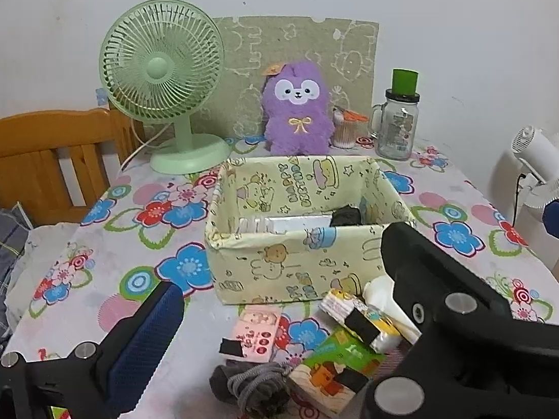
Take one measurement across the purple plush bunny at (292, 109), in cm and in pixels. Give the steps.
Real span ≈ 12.9 cm
Edge pixels: (265, 112), (328, 106)
Span in pixels = √((328 − 265)² + (112 − 106)²) = 63 px
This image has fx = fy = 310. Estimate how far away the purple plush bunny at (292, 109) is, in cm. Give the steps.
Distance = focal length × real span ÷ span in pixels = 310 × 12.9 ÷ 63 = 63.5 cm
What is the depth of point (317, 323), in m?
0.301
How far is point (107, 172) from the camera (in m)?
0.727
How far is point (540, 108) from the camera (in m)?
0.785
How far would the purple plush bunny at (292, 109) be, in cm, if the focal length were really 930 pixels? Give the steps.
Distance = focal length × real span ÷ span in pixels = 930 × 12.9 ÷ 63 = 190.4 cm
